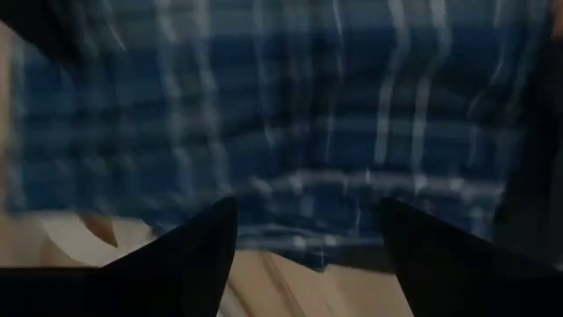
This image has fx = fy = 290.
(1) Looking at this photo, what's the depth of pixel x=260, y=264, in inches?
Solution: about 11.3 inches
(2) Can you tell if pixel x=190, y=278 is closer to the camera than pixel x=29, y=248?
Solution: yes
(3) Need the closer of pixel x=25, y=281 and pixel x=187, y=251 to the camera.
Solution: pixel x=25, y=281
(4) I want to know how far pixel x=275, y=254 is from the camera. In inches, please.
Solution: about 11.2 inches
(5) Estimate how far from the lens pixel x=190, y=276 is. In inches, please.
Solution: about 2.6 inches
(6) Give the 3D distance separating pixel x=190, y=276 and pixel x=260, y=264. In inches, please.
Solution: about 9.2 inches
